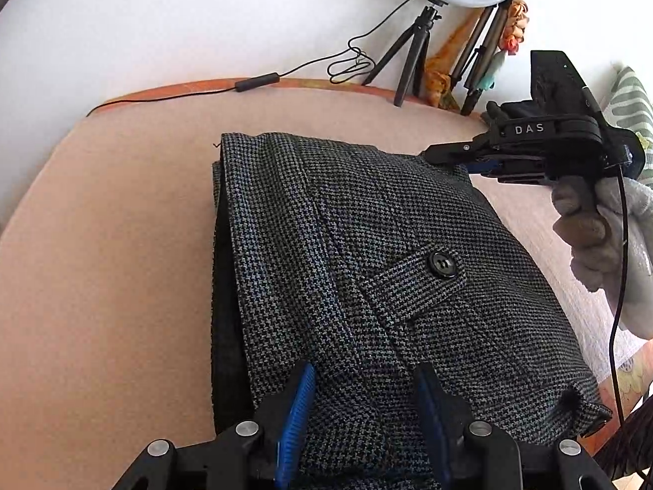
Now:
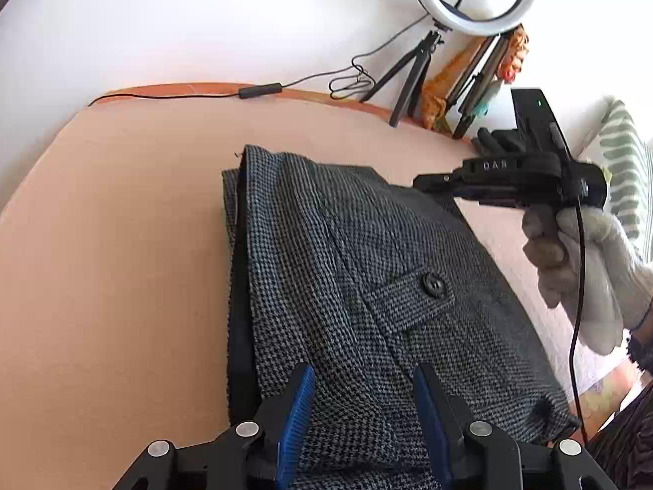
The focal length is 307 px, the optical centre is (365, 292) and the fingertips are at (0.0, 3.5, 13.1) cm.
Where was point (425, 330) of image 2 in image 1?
[433, 317]
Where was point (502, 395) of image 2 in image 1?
[521, 388]
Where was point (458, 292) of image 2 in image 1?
[471, 271]
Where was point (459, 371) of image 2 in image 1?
[472, 363]
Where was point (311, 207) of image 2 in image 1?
[298, 188]
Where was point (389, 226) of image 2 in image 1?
[389, 201]
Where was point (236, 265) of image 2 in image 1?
[220, 263]
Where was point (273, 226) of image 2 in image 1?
[259, 214]
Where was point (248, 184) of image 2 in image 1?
[227, 173]
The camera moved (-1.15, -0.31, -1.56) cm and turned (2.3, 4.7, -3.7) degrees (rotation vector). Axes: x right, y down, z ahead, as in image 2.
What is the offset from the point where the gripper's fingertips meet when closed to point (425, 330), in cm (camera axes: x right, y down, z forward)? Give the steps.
Match in image 1: (433, 317)
Lens distortion: small
Without the rotation = (433, 317) rotated by (-2.3, -4.7, 3.7) degrees = (405, 332)
Disparity in x = 405 − 425 = -20 px
Pixels from centre = 405 − 365 = 40 px
Depth = (focal length × move right − pixels from centre × move ahead) ÷ disparity = (307 × (-1.15) − 40 × (-1.56)) ÷ (-20) = (-353.05 − (-62.4)) ÷ (-20) = -290.65 ÷ (-20) = 14.5 cm
Right of the camera = (x − centre x) × depth ÷ focal length = (425 − 365) × 14.5 ÷ 307 = 2.8 cm
Down from the camera = (y − centre y) × depth ÷ focal length = (330 − 292) × 14.5 ÷ 307 = 1.8 cm
Offset = (right, down, depth) − fingertips = (2.8, 1.8, 14.5) − (0.0, 3.5, 13.1) = (2.8, -1.7, 1.4) cm
Between the fingers? no
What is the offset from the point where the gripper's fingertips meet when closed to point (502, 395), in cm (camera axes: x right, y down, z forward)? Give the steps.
Match in image 1: (521, 388)
Lens distortion: too large to triangulate
Estimated depth ≈ 14.8 cm
Right of the camera ≈ 7.4 cm
Down from the camera ≈ 5.6 cm
Offset = (right, down, depth) − fingertips = (7.4, 5.6, 14.8) − (0.0, 3.5, 13.1) = (7.4, 2.1, 1.7) cm
Between the fingers? no
